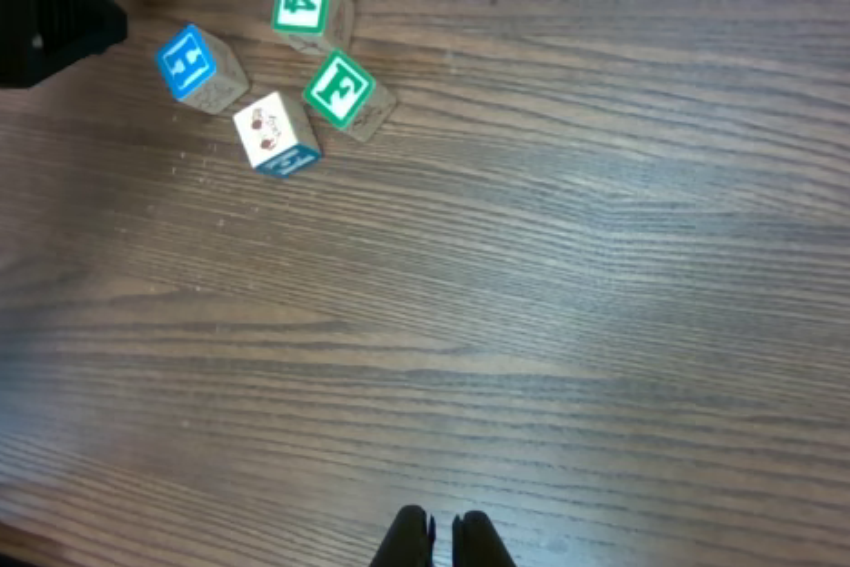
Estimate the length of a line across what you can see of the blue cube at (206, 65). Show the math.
Actual size ≈ 4.0 cm
Endpoints: (173, 96), (228, 47)
Size in pixels = sqrt((228 - 173)^2 + (96 - 47)^2) = 74 px
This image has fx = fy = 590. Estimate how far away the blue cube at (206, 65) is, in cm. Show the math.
Depth = focal length * actual size / size in pixels = 590 * 4.0 / 74 = 31.9 cm
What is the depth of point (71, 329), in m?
0.38
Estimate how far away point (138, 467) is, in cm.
37.0
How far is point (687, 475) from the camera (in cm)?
29.1
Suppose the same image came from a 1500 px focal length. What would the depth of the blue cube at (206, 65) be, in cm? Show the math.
Depth = focal length * actual size / size in pixels = 1500 * 4.0 / 74 = 81.1 cm
